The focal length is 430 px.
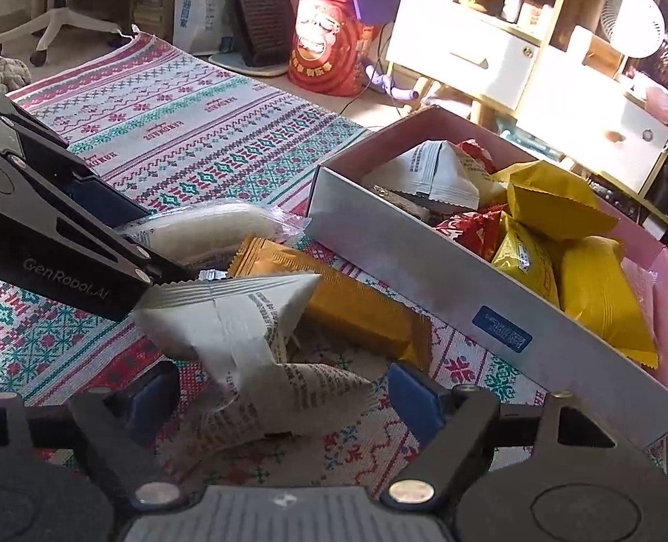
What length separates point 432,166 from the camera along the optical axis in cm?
26.8

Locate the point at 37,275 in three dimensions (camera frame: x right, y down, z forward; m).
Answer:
(-0.082, 0.001, 0.099)

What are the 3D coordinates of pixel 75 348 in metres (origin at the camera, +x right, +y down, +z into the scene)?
(-0.115, 0.035, 0.165)

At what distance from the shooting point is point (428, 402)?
10.6cm

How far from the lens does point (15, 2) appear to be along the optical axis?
1363 millimetres

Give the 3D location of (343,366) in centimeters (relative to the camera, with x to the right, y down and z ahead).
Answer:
(0.5, 4.3, 19.2)

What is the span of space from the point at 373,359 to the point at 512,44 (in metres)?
1.011

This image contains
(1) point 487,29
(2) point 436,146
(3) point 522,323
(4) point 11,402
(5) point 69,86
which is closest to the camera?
(4) point 11,402

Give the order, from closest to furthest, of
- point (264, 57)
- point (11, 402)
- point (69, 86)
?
1. point (11, 402)
2. point (69, 86)
3. point (264, 57)

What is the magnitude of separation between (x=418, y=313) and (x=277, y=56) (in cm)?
136.0

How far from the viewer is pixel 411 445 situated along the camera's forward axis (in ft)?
0.559

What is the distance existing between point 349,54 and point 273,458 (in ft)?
4.234

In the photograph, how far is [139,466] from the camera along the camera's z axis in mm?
60

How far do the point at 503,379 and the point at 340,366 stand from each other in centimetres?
8.9

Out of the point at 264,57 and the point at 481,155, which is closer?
the point at 481,155

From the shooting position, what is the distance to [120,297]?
0.417ft

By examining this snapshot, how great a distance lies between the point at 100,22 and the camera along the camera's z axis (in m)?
1.290

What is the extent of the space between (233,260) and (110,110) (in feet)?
0.757

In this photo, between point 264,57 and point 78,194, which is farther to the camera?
point 264,57

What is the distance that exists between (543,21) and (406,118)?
0.924 metres

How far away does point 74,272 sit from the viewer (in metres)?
0.108

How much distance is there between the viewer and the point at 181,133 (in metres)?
0.312

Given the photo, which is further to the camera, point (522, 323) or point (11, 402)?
point (522, 323)
